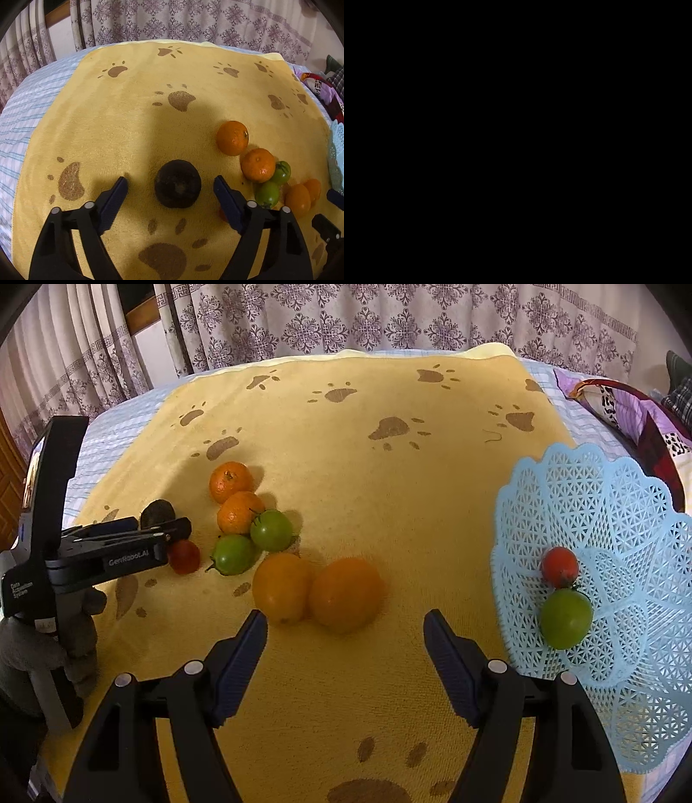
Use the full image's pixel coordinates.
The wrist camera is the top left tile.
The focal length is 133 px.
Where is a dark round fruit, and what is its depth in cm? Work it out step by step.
Position in the image: (177, 183)
Edge pixels: (154, 184), (201, 184)
Apparent size = 201 - 154 = 47 px
True size ≈ 3.7 cm
Depth = focal length × true size / apparent size = 133 × 3.7 / 47 = 10.5 cm
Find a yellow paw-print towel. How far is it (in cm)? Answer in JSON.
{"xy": [150, 129], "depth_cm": 14.5}
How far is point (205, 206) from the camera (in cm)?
10.6
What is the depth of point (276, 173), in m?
0.106
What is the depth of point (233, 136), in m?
0.120
